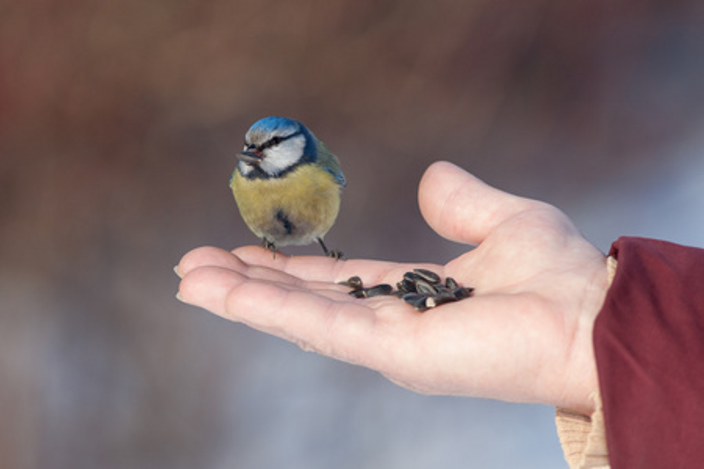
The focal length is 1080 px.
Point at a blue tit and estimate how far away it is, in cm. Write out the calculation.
Location: (287, 185)
Endpoints: (266, 118), (327, 255)
Apparent size = √((327 - 266)² + (255 - 118)²) = 150 px
True size ≈ 6.2 cm
Depth = focal length × true size / apparent size = 1080 × 6.2 / 150 = 44.6 cm
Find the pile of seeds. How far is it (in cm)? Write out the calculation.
Location: (415, 289)
Endpoints: (340, 283), (473, 291)
Apparent size = √((473 - 340)² + (291 - 283)²) = 133 px
True size ≈ 4.6 cm
Depth = focal length × true size / apparent size = 1080 × 4.6 / 133 = 37.4 cm
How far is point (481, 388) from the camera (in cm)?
33.3
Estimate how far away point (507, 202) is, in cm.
39.3
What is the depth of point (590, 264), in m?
0.36
